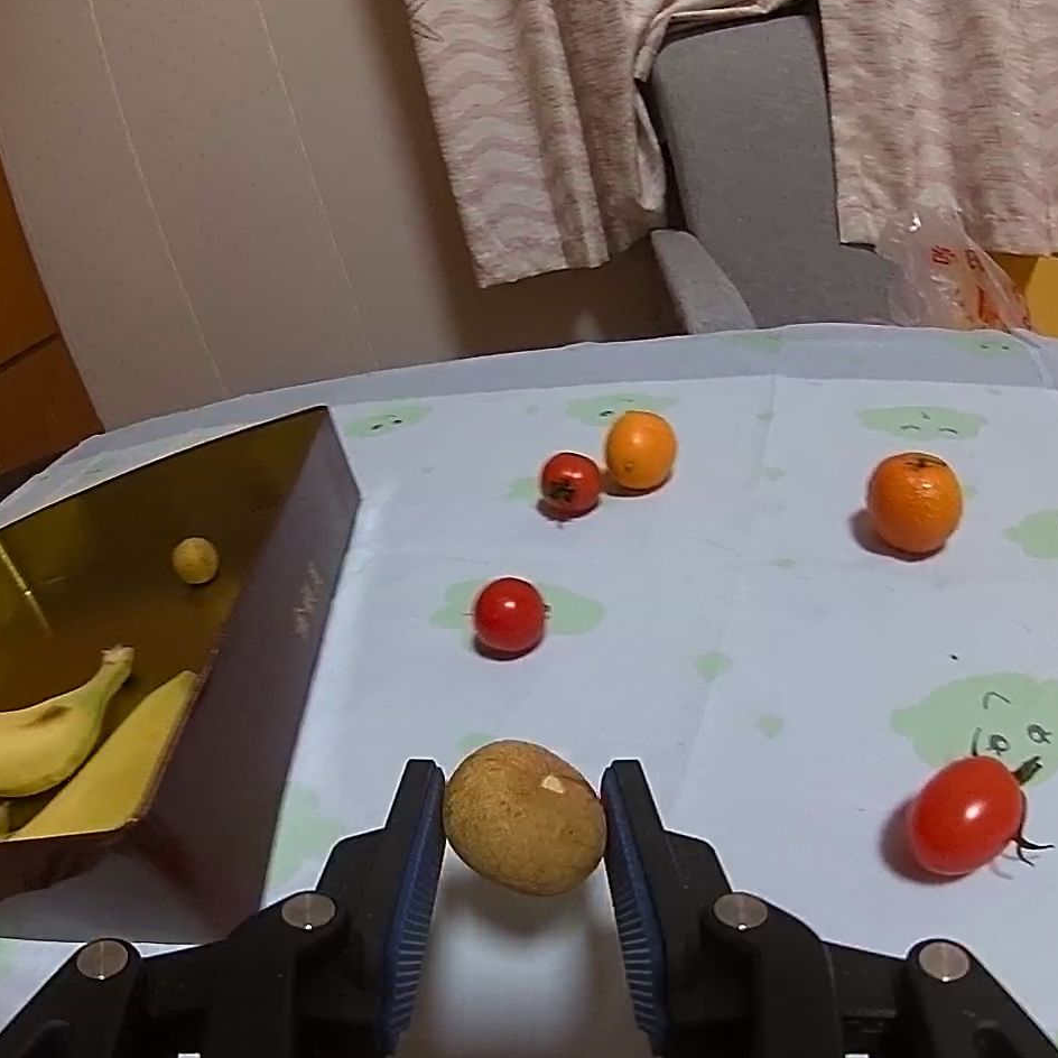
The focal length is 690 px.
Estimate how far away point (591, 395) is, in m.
0.431
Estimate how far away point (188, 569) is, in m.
0.328
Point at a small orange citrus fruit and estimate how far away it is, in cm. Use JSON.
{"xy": [912, 493], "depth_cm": 22.2}
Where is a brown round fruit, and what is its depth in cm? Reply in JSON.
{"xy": [520, 811], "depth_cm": 11.1}
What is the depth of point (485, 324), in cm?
131.4
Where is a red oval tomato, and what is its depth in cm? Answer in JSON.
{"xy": [508, 609], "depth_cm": 23.6}
